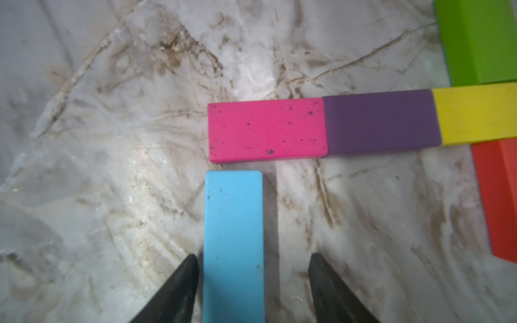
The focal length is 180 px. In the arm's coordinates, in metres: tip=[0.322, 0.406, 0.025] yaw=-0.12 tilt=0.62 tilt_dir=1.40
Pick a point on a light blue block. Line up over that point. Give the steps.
Light blue block: pixel (234, 224)
Where the gripper would land: (255, 263)
Offset right in the picture ≈ -0.011 m
Offset up in the picture ≈ 0.020 m
Picture right, in the arm's axes = (cos(yaw), sin(yaw)) = (cos(-0.12), sin(-0.12)) = (0.993, -0.120)
Picture up, in the arm's axes = (-sin(yaw), cos(yaw)) = (0.120, 0.993)
Move = offset right × picture right + offset up × picture up = -0.011 × (0.993, -0.120) + 0.020 × (0.120, 0.993) = (-0.009, 0.021) m
New position = tip + move = (0.322, 0.406) + (-0.009, 0.021) = (0.313, 0.427) m
Length of the move = √((-0.009)² + 0.021²) = 0.023 m
Already lined up (within 0.02 m)? 0.023 ≥ 0.02, so no
